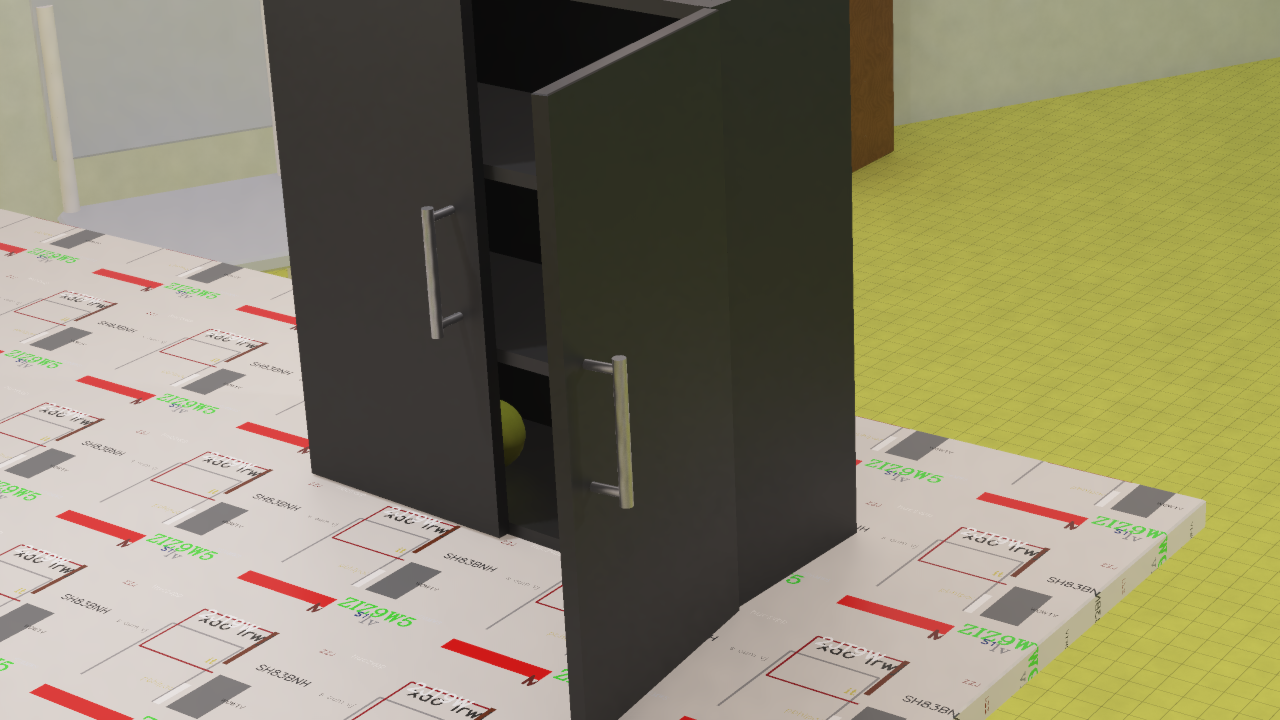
What's the distance to the spot at (430, 427) from the camera position?
Answer:
2.37 metres
What's the distance to the spot at (486, 472) from the camera position?
Answer:
2.34 metres
What's the distance to the spot at (639, 549) from the camera position?
Answer:
2.03 metres
What's the distance to the spot at (874, 112) from the camera position?
Answer:
5.86 metres
